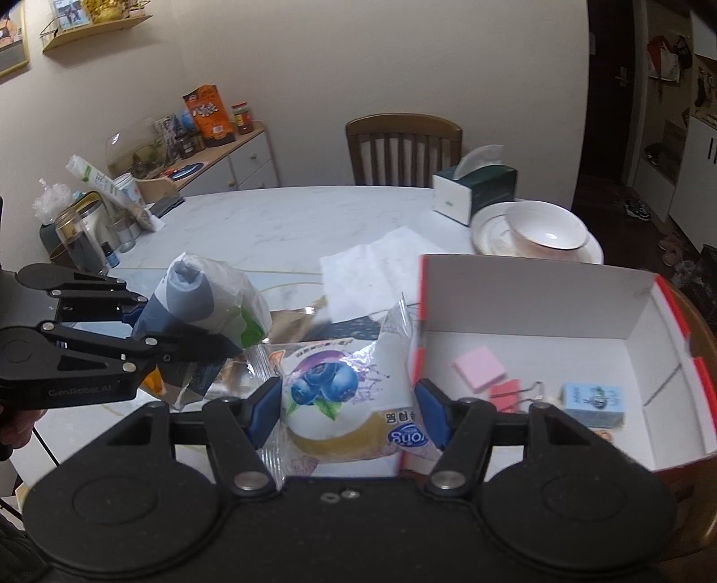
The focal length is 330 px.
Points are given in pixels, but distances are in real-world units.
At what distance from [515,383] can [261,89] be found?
4.547ft

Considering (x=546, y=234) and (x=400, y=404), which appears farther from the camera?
(x=546, y=234)

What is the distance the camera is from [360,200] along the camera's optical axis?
64.7 cm

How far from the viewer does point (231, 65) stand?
1063mm

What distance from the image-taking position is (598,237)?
1694mm

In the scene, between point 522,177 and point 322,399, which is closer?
point 322,399

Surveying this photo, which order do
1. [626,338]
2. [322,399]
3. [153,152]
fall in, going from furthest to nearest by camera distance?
[153,152]
[626,338]
[322,399]

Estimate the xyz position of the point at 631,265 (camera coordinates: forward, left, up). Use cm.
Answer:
(147.4, -169.0, 24.6)

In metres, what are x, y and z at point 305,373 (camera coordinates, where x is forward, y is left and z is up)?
(0.130, 0.018, -0.027)

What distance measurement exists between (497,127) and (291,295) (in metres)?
1.07

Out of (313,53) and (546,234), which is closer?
(546,234)

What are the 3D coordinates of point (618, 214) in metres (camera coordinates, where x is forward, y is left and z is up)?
(1.842, -2.006, 0.690)

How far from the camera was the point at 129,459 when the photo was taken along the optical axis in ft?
0.17

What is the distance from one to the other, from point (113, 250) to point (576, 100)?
1539mm

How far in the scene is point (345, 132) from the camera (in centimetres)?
120.9

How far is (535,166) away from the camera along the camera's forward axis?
3.552 ft

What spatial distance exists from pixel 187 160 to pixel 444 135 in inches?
37.55

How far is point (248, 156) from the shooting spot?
117.6 centimetres

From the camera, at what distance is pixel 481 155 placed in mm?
506

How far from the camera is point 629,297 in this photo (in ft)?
0.91

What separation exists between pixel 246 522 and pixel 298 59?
4.582ft

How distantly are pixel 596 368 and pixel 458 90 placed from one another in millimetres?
1089

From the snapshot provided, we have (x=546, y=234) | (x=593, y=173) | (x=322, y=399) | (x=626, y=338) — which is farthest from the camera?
(x=593, y=173)
